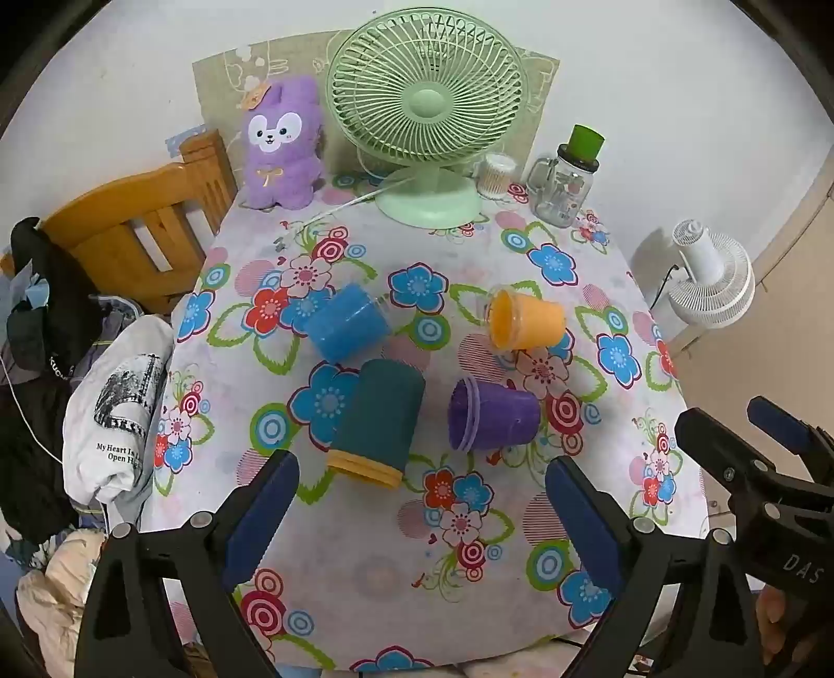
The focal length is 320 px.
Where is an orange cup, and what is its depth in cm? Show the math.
Position in the image: (527, 319)
Endpoints: (525, 293), (527, 350)
Size in pixels = √((527 − 525)² + (350 − 293)²) = 57 px
Actual size ≈ 6.0 cm
Depth = focal length × actual size / size in pixels = 320 × 6.0 / 57 = 33.7 cm
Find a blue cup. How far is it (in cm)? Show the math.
Position in the image: (348, 324)
Endpoints: (315, 346), (376, 304)
Size in pixels = √((376 − 315)² + (346 − 304)²) = 74 px
Actual size ≈ 7.2 cm
Depth = focal length × actual size / size in pixels = 320 × 7.2 / 74 = 31.1 cm
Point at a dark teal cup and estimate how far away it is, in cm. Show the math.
Position in the image: (378, 418)
Endpoints: (346, 407), (414, 430)
Size in pixels = √((414 − 346)² + (430 − 407)²) = 72 px
Actual size ≈ 6.2 cm
Depth = focal length × actual size / size in pixels = 320 × 6.2 / 72 = 27.6 cm
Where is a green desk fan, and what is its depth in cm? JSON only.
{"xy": [425, 105], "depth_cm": 24.3}
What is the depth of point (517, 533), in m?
0.274
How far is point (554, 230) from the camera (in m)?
0.490
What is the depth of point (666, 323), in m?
1.087
